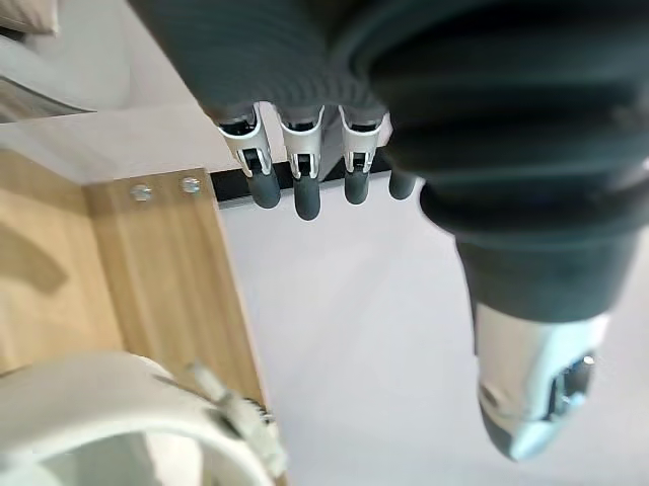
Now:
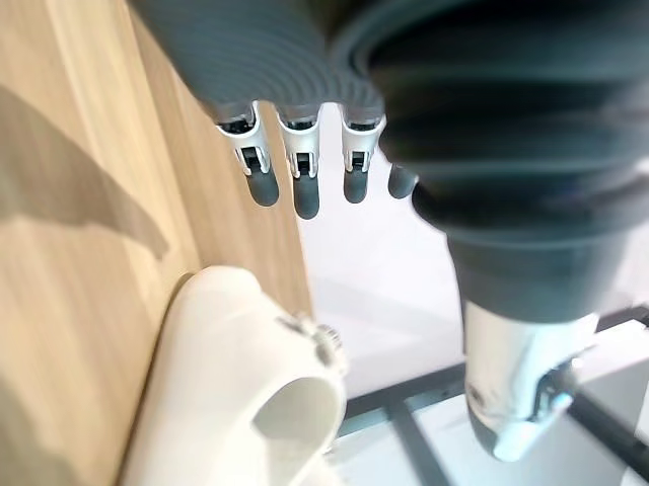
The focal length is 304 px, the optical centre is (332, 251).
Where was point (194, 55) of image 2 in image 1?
on the gripper
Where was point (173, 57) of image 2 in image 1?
on the gripper
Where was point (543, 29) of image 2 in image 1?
on the gripper
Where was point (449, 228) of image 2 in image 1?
on the gripper
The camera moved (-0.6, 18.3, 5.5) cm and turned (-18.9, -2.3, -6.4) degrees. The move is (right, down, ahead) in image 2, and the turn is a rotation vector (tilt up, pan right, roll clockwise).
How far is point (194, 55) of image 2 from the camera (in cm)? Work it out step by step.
In image 1: it moves with the camera, so can't triangulate
Depth: about 6.0 cm
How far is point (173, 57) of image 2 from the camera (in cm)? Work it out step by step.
In image 1: it moves with the camera, so can't triangulate
Depth: about 6.2 cm
